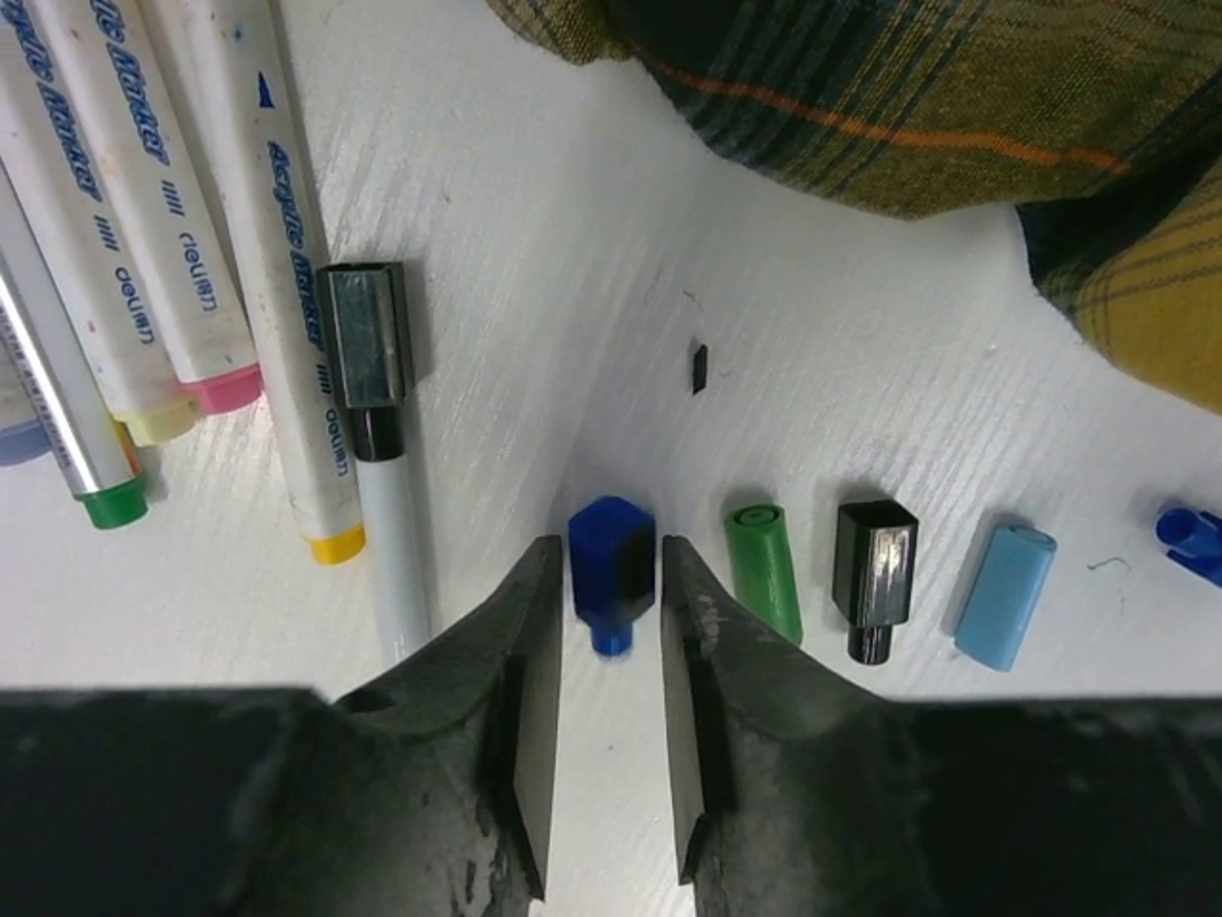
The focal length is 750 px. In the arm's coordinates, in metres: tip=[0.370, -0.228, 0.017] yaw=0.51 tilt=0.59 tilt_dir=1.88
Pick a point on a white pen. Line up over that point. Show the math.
White pen: at (100, 39)
Going straight down, the gripper lands at: (610, 553)
Error right in the image ≈ -0.074 m
Error up in the image ≈ 0.089 m
Image right, in the arm's axes = (cos(yaw), sin(yaw)) = (cos(0.51), sin(0.51)) = (0.873, 0.488)
Image up, in the arm's axes = (-sin(yaw), cos(yaw)) = (-0.488, 0.873)
Move = error right × image right + error up × image up = -0.074 × (0.873, 0.488) + 0.089 × (-0.488, 0.873) = (-0.108, 0.042) m
New position = tip + move = (0.370, -0.228) + (-0.108, 0.042) = (0.262, -0.186) m
Distance to move = √((-0.108)² + 0.042²) = 0.116 m
Already lined up (within 0.02 m)? 0.116 ≥ 0.02, so no
